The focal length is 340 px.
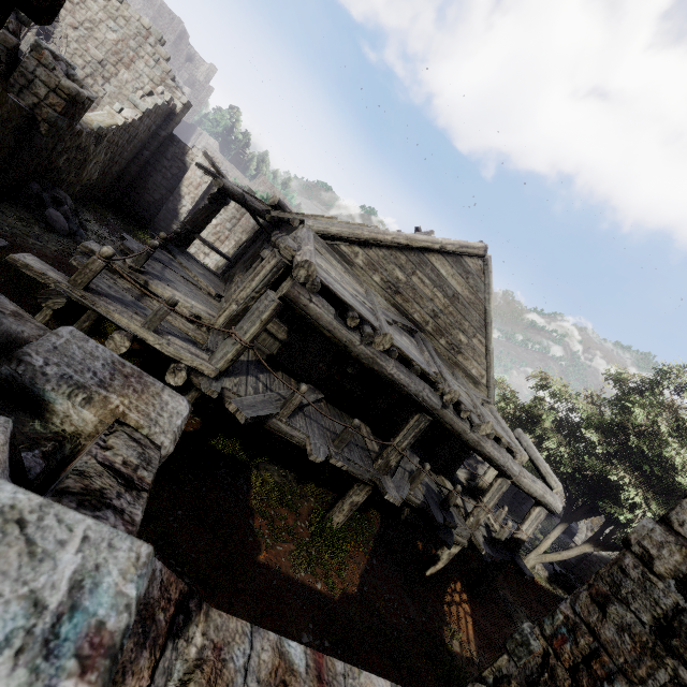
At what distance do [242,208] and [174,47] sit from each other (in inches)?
2675

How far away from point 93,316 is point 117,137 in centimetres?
1389

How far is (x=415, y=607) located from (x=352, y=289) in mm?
8006

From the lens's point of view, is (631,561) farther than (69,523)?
Yes

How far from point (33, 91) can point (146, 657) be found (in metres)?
15.4

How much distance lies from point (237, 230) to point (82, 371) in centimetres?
2503

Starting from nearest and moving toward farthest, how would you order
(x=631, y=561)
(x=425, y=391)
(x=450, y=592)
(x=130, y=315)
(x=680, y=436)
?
(x=631, y=561)
(x=130, y=315)
(x=425, y=391)
(x=450, y=592)
(x=680, y=436)

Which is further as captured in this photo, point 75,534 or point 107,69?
point 107,69

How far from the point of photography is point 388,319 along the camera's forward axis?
8.21 m

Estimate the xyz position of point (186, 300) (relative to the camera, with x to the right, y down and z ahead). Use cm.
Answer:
(-358, -99, 781)

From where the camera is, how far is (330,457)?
707cm

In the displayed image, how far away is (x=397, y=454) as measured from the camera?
8086mm

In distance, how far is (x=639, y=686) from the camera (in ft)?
7.52

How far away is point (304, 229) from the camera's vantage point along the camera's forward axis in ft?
26.1

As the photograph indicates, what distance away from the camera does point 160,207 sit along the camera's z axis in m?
22.0

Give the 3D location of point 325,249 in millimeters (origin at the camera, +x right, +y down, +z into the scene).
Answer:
(-428, -2269, 8297)

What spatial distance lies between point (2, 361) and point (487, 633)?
13.1m

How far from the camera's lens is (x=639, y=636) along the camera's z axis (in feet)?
7.97

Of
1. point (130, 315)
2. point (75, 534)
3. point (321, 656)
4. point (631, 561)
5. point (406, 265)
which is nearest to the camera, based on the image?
point (75, 534)

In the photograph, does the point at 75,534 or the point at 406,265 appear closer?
the point at 75,534

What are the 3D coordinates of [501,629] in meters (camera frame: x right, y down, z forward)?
(4.90, 8.85, 10.62)

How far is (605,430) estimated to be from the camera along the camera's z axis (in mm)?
15250

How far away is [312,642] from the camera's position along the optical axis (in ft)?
18.9
